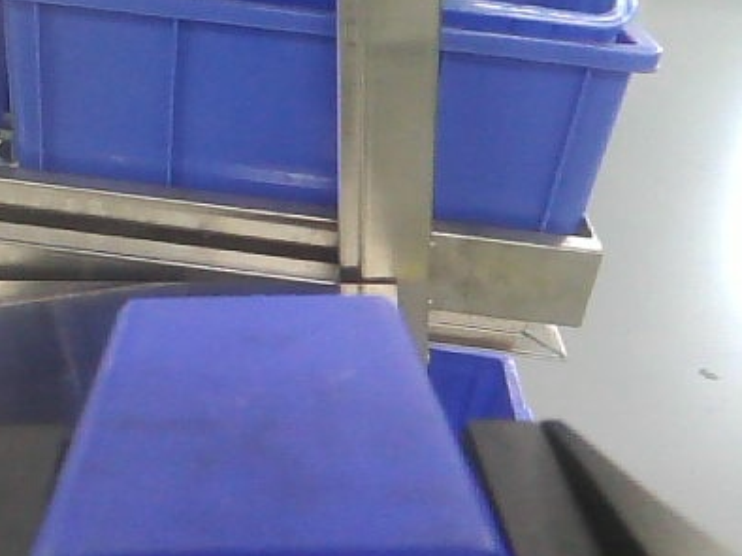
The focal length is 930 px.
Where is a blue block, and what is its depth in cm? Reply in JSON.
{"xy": [268, 541], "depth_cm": 7.8}
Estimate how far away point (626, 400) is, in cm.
166.8
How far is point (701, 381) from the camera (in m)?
1.708
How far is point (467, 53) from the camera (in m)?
0.638
